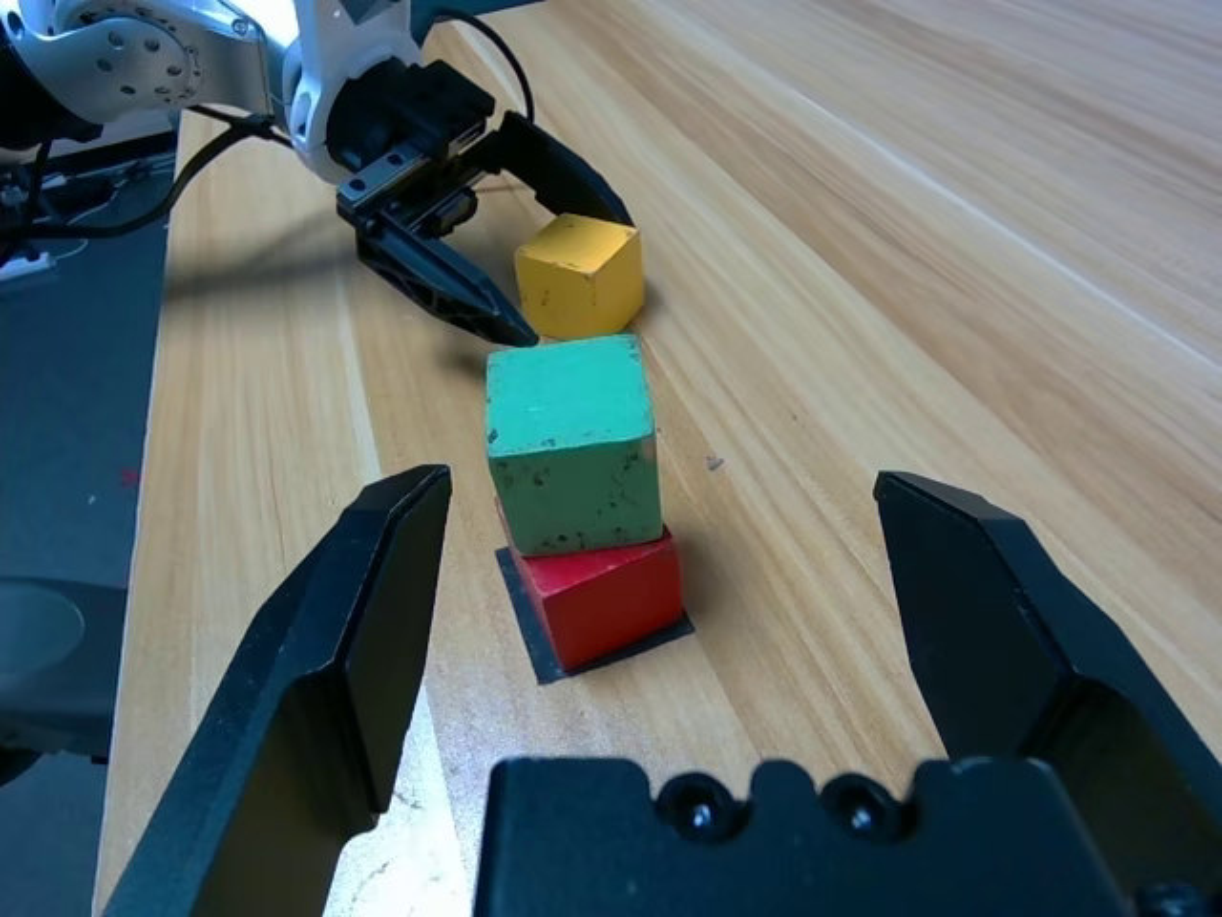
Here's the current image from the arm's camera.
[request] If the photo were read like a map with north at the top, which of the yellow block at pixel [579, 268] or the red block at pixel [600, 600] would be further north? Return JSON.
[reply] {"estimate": "the yellow block"}
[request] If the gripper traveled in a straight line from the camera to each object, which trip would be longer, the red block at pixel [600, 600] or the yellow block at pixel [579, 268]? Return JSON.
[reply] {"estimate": "the yellow block"}
